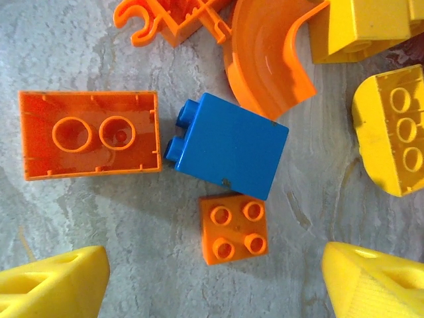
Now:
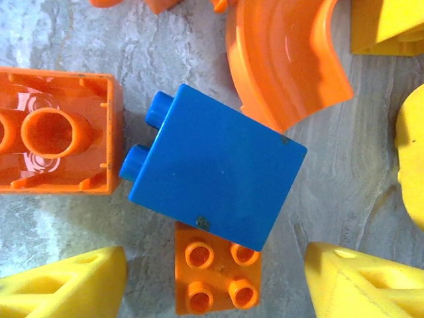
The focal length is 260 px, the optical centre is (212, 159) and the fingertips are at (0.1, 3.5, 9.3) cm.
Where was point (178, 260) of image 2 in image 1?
[205, 221]
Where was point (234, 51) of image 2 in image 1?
[232, 69]
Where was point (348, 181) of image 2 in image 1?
[323, 157]
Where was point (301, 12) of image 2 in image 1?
[274, 38]
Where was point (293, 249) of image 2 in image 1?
[288, 212]
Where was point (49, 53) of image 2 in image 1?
[100, 81]
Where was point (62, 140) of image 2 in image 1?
[123, 138]
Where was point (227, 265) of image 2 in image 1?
[242, 223]
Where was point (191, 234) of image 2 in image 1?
[212, 202]
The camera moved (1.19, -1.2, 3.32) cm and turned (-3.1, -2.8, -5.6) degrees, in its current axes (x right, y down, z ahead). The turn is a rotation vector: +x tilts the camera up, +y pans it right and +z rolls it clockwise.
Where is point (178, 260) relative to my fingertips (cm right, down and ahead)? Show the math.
In image 1: (205, 221)
Lens distortion: small
Corrected for the turn = (205, 221) rotated by (3.1, 2.8, 5.6) degrees = (212, 206)
Disparity in y = 206 - 260 = -54 px
Pixels from centre = 206 - 159 = 47 px
Depth = (focal length * move down - pixels from centre * move ahead) / disparity = (260 * (-1.2) - 47 * 3.32) / (-54) = (-312 - 156.04) / (-54) = -468.04 / (-54) = 8.7 cm
Right of the camera = (x - centre x) * depth / focal length = (178 - 212) * 8.7 / 260 = -1.1 cm
Down from the camera = (y - centre y) * depth / focal length = (260 - 159) * 8.7 / 260 = 3.4 cm
Offset = (right, down, depth) - fingertips = (-1.1, 3.4, 8.7) - (0.1, 3.5, 9.3) = (-1.2, -0.1, -0.6) cm
Is that point where the fingertips would close? yes
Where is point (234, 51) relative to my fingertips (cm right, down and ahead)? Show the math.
In image 1: (232, 69)
Lens distortion: small
Corrected for the turn = (232, 69) rotated by (3.1, 2.8, 5.6) degrees = (255, 55)
Disparity in x = 255 - 234 = 21 px
Pixels from centre = 255 - 212 = 43 px
Depth = (focal length * move right - pixels from centre * move ahead) / disparity = (260 * 1.19 - 43 * 3.32) / 21 = (309.4 - 142.76) / 21 = 166.64 / 21 = 7.9 cm
Right of the camera = (x - centre x) * depth / focal length = (234 - 212) * 7.9 / 260 = 0.7 cm
Down from the camera = (y - centre y) * depth / focal length = (51 - 159) * 7.9 / 260 = -3.3 cm
Offset = (right, down, depth) - fingertips = (0.7, -3.3, 7.9) - (0.1, 3.5, 9.3) = (0.6, -6.8, -1.4) cm
Is that point where the fingertips would close? no
